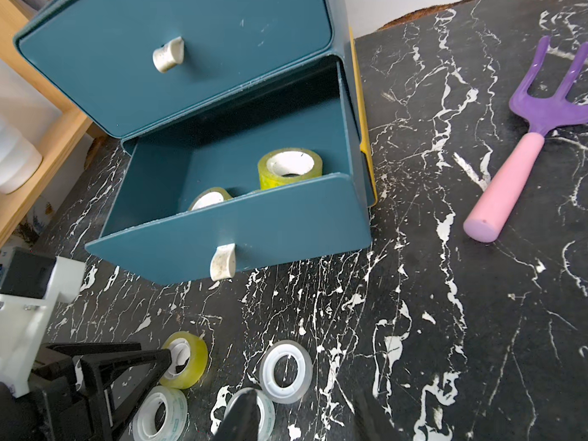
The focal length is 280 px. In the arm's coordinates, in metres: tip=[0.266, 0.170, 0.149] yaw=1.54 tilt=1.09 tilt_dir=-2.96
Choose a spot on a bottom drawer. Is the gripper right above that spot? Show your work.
Bottom drawer: at (264, 224)
Where the gripper would land: (380, 429)
Gap right in the image ≈ -0.031 m
Gap up in the image ≈ 0.086 m
Image right, in the arm's axes = (cos(yaw), sin(yaw)) = (cos(1.54), sin(1.54)) = (0.031, 1.000)
Image up, in the arm's axes = (-sin(yaw), cos(yaw)) = (-1.000, 0.031)
Move = gap right × image right + gap up × image up = -0.031 × (0.031, 1.000) + 0.086 × (-1.000, 0.031) = (-0.087, -0.028) m
New position = tip + move = (0.266, 0.170) + (-0.087, -0.028) = (0.179, 0.142) m
Distance to move = √((-0.087)² + (-0.028)²) = 0.091 m
Lined up (within 0.02 m)? 0.091 ≥ 0.02, so no
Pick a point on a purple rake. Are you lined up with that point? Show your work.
Purple rake: at (556, 112)
Where the gripper would land: (380, 429)
Gap right in the image ≈ 0.191 m
Gap up in the image ≈ 0.223 m
Image right, in the arm's axes = (cos(yaw), sin(yaw)) = (cos(1.54), sin(1.54)) = (0.031, 1.000)
Image up, in the arm's axes = (-sin(yaw), cos(yaw)) = (-1.000, 0.031)
Move = gap right × image right + gap up × image up = 0.191 × (0.031, 1.000) + 0.223 × (-1.000, 0.031) = (-0.217, 0.198) m
New position = tip + move = (0.266, 0.170) + (-0.217, 0.198) = (0.049, 0.368) m
Distance to move = √((-0.217)² + 0.198²) = 0.294 m
Lined up (within 0.02 m)? 0.294 ≥ 0.02, so no
